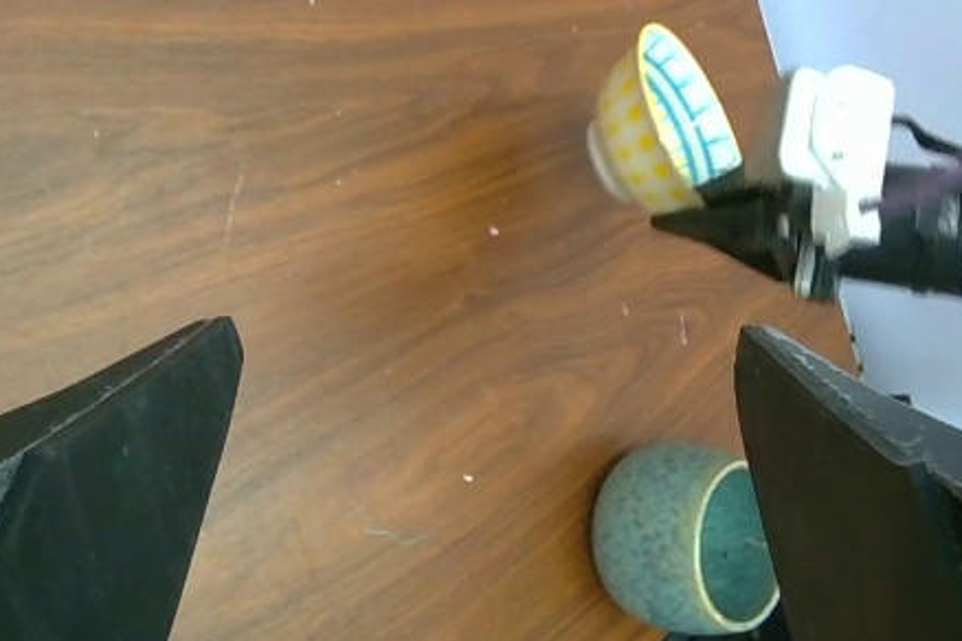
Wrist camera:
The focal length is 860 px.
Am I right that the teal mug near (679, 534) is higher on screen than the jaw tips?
no
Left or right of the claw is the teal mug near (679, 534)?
right
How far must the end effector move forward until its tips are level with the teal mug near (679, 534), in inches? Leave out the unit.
3.6
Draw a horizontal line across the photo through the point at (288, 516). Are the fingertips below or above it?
above
